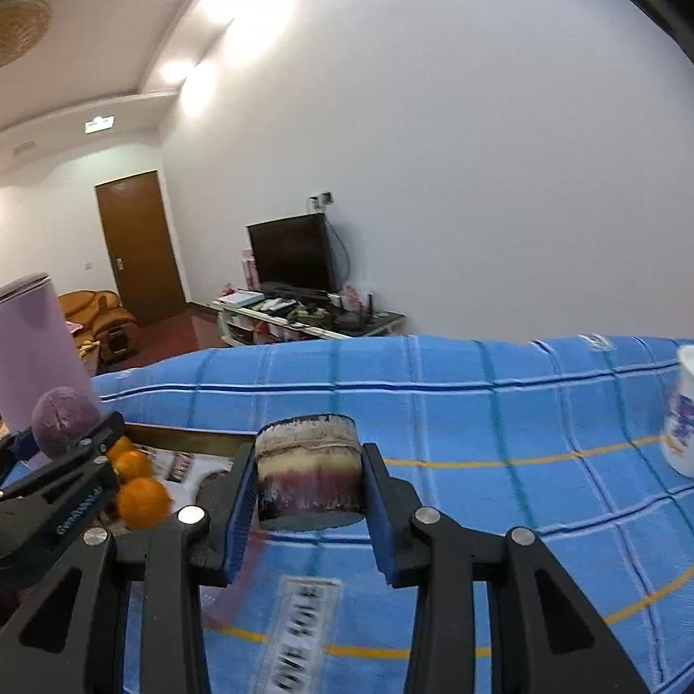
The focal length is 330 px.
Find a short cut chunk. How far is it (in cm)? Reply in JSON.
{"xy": [310, 470], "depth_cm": 9.9}
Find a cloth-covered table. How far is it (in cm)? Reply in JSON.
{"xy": [489, 427], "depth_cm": 26.2}
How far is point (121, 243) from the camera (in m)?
3.534
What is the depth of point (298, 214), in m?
1.883
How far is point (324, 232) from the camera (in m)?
1.600
